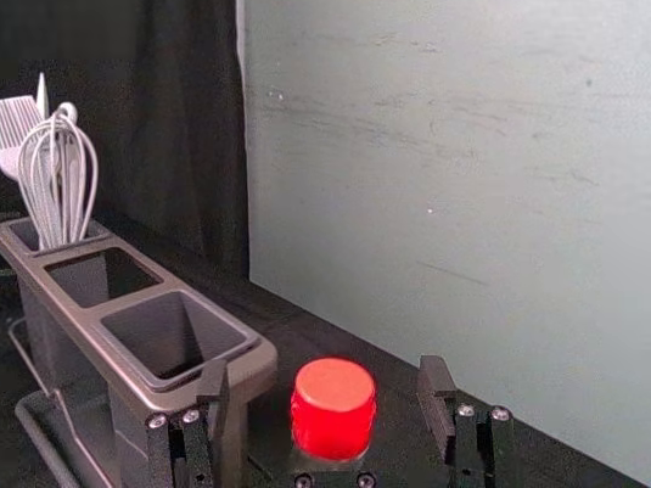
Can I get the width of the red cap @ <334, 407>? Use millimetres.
About 33 mm.
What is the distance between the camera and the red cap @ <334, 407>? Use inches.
About 6.7 in.
